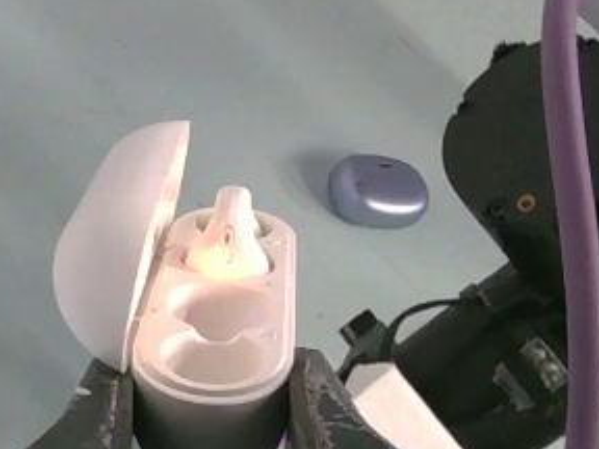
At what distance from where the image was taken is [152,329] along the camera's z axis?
0.421 feet

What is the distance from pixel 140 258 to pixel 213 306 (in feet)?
0.04

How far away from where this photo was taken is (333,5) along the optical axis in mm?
689

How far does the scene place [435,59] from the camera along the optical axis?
0.70 m

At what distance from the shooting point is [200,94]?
557 millimetres

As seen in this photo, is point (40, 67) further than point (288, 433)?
Yes

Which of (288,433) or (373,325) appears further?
(373,325)

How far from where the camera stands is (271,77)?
598 millimetres

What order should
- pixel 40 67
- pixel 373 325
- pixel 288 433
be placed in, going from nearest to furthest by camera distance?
pixel 288 433, pixel 373 325, pixel 40 67

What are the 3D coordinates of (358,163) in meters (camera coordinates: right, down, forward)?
(0.034, -0.036, 0.544)

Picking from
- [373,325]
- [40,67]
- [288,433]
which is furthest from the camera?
[40,67]

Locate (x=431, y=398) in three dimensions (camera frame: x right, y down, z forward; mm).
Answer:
(42, 56, 291)

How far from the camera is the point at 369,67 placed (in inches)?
25.89

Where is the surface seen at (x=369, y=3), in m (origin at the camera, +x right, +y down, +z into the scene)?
(0.053, -0.173, 0.713)

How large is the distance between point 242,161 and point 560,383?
29.1 cm

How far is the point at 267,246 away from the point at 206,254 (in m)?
0.01

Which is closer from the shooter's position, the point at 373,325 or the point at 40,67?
the point at 373,325

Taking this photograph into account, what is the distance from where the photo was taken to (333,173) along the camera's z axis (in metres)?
0.54

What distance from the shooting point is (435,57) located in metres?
0.71

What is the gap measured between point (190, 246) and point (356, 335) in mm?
221

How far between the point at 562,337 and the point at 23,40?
0.37 metres

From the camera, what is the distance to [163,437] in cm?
12.6
